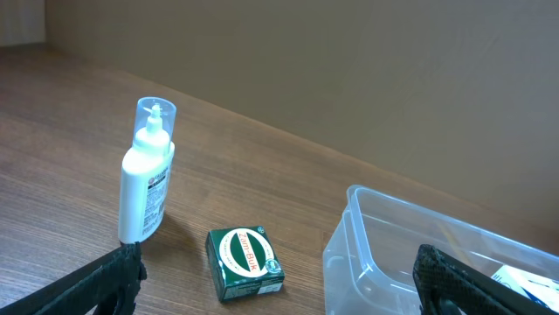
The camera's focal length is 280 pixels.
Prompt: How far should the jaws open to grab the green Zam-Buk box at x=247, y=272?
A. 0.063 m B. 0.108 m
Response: A. 0.063 m

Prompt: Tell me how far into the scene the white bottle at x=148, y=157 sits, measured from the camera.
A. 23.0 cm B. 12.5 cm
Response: A. 23.0 cm

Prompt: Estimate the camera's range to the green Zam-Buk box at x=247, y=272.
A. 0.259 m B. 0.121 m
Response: A. 0.259 m

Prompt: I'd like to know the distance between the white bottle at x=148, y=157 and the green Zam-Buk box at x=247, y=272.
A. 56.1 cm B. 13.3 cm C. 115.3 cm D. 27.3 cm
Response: B. 13.3 cm

